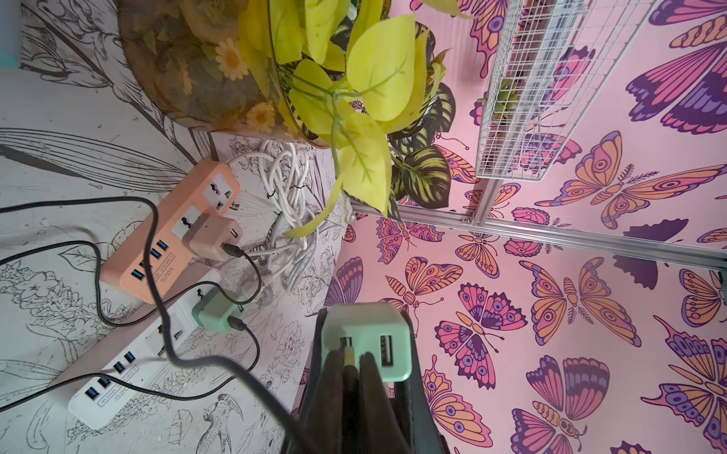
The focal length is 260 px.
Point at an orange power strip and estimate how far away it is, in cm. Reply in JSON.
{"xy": [208, 190], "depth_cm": 29.6}
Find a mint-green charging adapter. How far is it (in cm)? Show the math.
Location: (369, 327)
Opposite edges: (321, 344), (410, 341)
Span in pixels = sqrt((410 - 321)^2 + (344 - 341)^2) = 89 px
Real span ≈ 4.0 cm
Distance from the camera = focal length * real span / span in pixels = 260 * 4.0 / 89 = 11.7 cm
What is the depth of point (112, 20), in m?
0.219
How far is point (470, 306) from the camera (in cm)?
70.1
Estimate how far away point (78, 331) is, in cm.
22.6
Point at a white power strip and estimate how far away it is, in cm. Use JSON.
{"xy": [127, 355], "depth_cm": 24.0}
